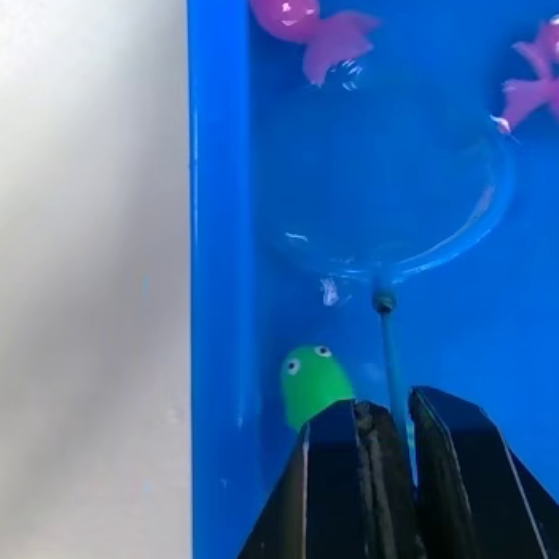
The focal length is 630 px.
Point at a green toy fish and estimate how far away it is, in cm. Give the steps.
Pixel: (314, 379)
Endpoints: (284, 396), (339, 365)
Size in pixels = sqrt((339 - 284)^2 + (396 - 365)^2) = 63 px
Real size: about 1.4 cm
Distance = focal length * real size / size in pixels = 630 * 1.4 / 63 = 14.0 cm
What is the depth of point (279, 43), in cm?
16.6
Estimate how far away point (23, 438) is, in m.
0.17
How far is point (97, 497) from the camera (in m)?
0.17
